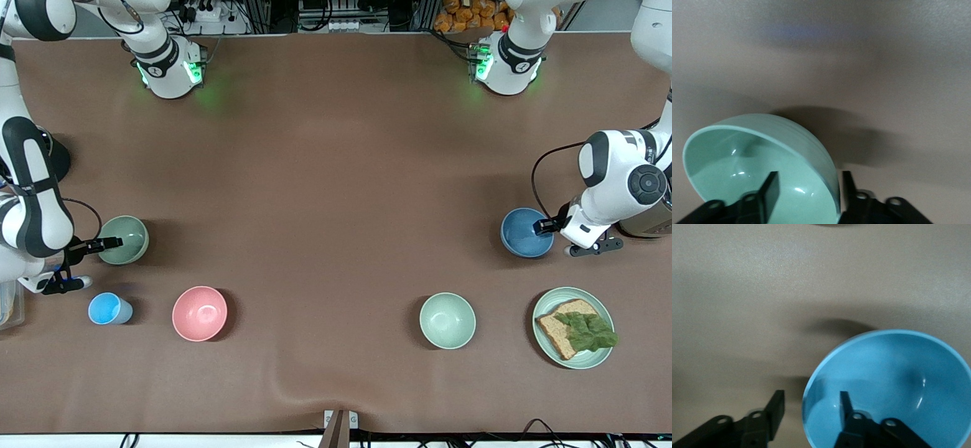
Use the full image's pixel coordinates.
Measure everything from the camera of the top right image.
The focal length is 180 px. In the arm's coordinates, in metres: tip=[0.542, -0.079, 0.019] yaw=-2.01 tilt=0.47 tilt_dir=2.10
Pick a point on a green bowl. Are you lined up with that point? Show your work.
Green bowl: at (742, 163)
Going straight down, the gripper lands at: (817, 161)
Gap right in the image ~ -0.082 m
Gap up in the image ~ -0.011 m
Image right, in the arm's axes = (cos(yaw), sin(yaw)) = (cos(-2.01), sin(-2.01)) = (-0.425, -0.905)
Image up, in the arm's axes = (-sin(yaw), cos(yaw)) = (0.905, -0.425)
Move = gap right * image right + gap up * image up = -0.082 * (-0.425, -0.905) + (-0.011) * (0.905, -0.425) = (0.025, 0.079) m
New position = tip + move = (0.542, -0.079) + (0.025, 0.079) = (0.567, 0.000) m
Length of the move = sqrt(0.025**2 + 0.079**2) = 0.083 m
Lined up (within 0.02 m)? 0.083 >= 0.02, so no
